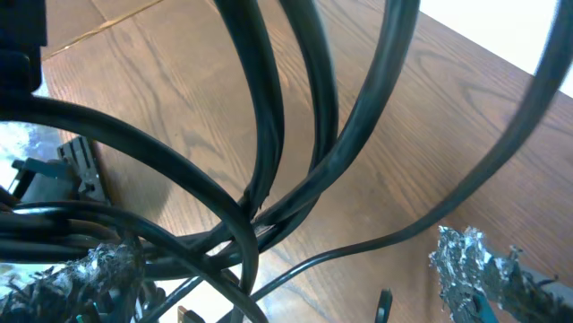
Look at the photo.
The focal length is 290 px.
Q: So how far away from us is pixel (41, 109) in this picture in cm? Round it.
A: 9
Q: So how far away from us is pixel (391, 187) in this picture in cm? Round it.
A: 45
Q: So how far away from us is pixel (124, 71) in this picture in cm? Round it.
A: 69
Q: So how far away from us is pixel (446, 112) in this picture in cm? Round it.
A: 50
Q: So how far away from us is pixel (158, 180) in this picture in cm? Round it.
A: 52
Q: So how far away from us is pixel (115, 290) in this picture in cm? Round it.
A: 8
